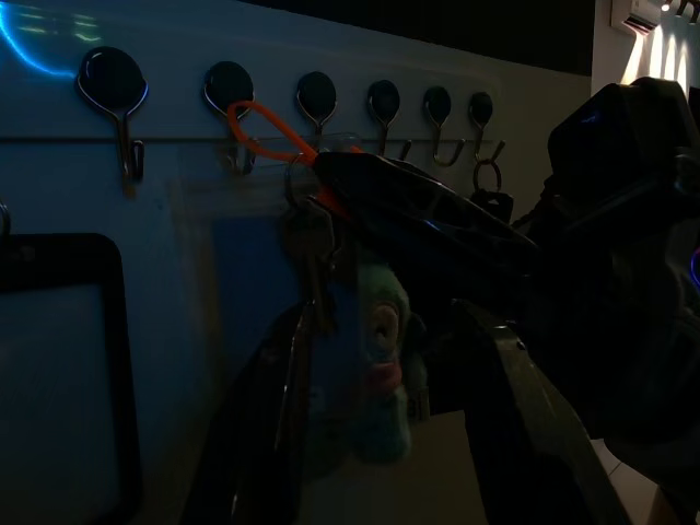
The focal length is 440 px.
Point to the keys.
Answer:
(312, 246)

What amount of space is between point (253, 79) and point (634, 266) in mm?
156

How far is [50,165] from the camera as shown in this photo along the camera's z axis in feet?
0.470

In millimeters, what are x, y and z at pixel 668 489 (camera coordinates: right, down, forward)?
(107, 76, 156)

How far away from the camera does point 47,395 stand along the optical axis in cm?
14.7

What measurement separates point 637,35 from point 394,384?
480 millimetres

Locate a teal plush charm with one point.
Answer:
(372, 360)

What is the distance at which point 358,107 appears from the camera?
220 millimetres

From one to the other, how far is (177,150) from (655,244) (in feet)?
0.529

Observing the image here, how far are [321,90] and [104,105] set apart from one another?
9.1cm

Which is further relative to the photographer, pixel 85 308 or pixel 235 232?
pixel 235 232

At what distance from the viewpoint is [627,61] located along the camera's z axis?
0.439 metres

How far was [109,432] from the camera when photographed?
0.162 m

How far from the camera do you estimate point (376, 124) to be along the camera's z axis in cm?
22.8

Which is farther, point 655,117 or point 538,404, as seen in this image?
point 655,117

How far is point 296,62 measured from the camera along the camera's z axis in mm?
198

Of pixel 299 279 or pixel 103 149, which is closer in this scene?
pixel 103 149

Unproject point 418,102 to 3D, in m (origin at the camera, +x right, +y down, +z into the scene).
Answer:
(0.034, -0.090, 0.246)

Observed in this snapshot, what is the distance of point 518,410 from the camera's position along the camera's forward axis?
7.3 cm
